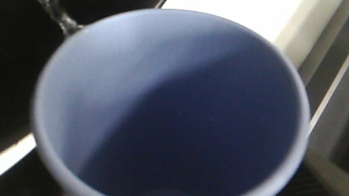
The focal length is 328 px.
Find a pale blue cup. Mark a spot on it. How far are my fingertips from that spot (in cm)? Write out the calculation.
Where the fingertips would meet: at (171, 152), depth: about 11.7 cm
Pale blue cup: at (173, 117), depth: about 16.2 cm
Forward = object depth - fingertip depth = 16.2 - 11.7 = 4.5 cm
Right of the fingertips: about 0.1 cm
Down from the fingertips: about -0.5 cm
Distance = sqrt(forward^2 + right^2 + down^2) = sqrt(4.5^2 + 0.1^2 + (-0.5)^2) = 4.5 cm
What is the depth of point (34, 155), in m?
0.093
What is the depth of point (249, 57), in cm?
13.5
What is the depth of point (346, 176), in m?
0.082
